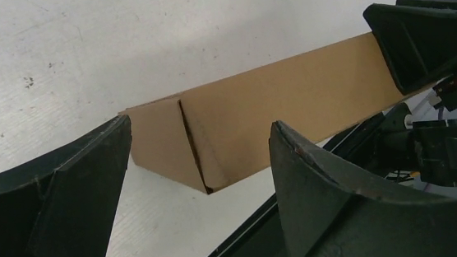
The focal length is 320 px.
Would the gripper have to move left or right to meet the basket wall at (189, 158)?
I can't see the basket wall here.
